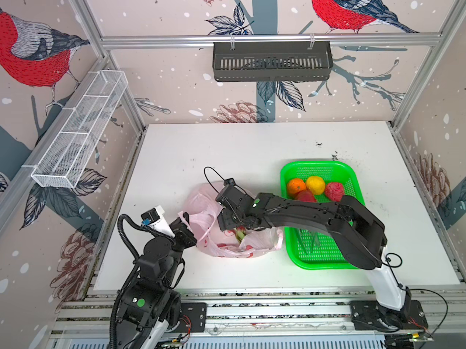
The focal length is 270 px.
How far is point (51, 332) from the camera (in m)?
0.729
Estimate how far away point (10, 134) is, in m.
0.632
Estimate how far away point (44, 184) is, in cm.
66.8
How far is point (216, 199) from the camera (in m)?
0.721
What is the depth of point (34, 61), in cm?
71.3
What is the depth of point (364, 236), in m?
0.537
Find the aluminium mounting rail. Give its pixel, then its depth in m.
(231, 315), 0.756 m
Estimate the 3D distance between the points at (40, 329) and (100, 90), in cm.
71.1
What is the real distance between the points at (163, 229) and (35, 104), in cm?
47.4
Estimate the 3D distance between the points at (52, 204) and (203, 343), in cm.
56.5
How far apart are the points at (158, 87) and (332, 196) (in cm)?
82.4
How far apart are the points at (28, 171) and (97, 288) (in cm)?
40.8
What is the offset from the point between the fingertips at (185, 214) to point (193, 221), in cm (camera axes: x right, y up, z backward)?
2.3, -2.2, 0.3
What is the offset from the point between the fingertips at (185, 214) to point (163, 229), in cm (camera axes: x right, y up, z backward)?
-3.1, -1.3, 10.5
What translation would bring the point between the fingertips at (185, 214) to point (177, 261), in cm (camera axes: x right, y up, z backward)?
1.3, -8.5, 12.7
